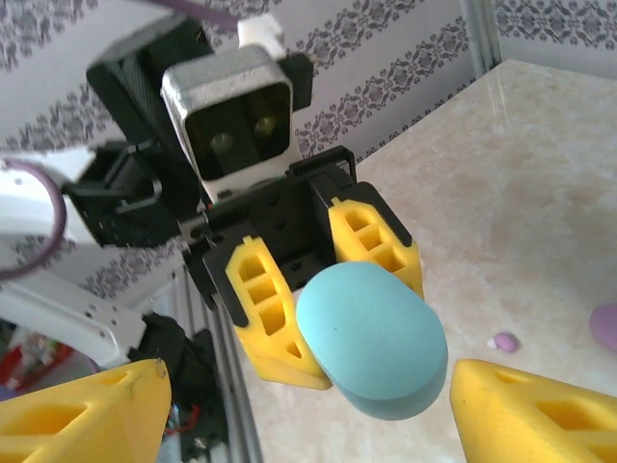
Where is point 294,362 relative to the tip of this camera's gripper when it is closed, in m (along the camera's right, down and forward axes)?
(-0.006, 0.010, 0.042)

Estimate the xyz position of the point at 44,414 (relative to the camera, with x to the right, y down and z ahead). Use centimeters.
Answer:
(-5.0, 3.4, 7.1)

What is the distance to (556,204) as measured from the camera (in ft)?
1.567

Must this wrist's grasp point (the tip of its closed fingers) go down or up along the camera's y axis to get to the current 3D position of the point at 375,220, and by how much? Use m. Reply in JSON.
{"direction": "up", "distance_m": 0.042}

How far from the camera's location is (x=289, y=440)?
1.457 ft

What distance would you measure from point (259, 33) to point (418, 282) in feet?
0.401

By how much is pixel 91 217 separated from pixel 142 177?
4.9 cm

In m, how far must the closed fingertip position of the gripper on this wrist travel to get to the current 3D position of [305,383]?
0.055

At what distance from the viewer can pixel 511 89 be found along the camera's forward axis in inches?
26.51

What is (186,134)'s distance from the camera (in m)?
0.131

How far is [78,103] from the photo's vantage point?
1.966ft

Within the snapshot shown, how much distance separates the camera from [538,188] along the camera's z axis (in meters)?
0.507

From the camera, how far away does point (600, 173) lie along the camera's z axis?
1.564 ft

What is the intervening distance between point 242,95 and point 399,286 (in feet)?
0.278

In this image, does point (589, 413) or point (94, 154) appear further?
point (94, 154)

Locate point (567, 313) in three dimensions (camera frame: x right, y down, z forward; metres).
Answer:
(0.268, 0.081, 0.388)

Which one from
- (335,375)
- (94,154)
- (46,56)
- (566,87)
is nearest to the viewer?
(335,375)

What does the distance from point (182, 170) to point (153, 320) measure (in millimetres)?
309

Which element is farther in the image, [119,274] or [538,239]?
[119,274]

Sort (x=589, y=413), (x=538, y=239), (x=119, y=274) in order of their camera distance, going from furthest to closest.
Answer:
(x=119, y=274), (x=538, y=239), (x=589, y=413)

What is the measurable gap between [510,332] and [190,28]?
0.407 m

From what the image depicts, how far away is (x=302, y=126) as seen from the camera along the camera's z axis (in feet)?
2.456

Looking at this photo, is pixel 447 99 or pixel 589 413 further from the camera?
pixel 447 99

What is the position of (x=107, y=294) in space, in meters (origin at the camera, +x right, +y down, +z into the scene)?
(-0.423, 0.124, 0.791)

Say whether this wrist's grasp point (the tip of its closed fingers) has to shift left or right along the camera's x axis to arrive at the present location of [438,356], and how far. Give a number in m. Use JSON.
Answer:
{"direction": "right", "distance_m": 0.038}

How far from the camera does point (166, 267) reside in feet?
2.646

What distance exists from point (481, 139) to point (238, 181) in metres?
0.557
